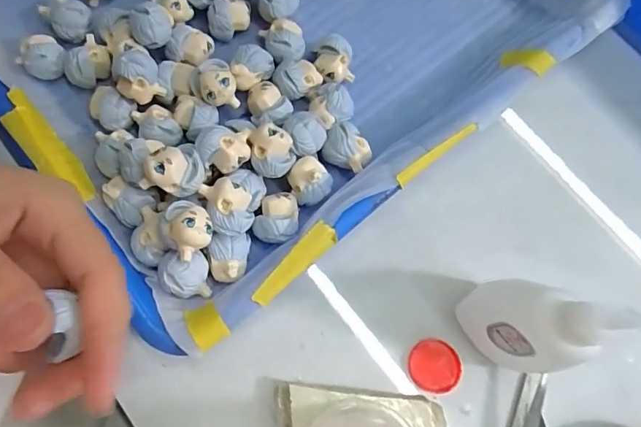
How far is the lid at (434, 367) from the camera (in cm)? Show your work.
Edges: (434, 338), (434, 395)
Real size ≈ 2.9 cm
Apparent size = 395 − 338 = 57 px
Focal length ≈ 460 px
Depth = focal length × real size ÷ apparent size = 460 × 2.9 ÷ 57 = 23.4 cm
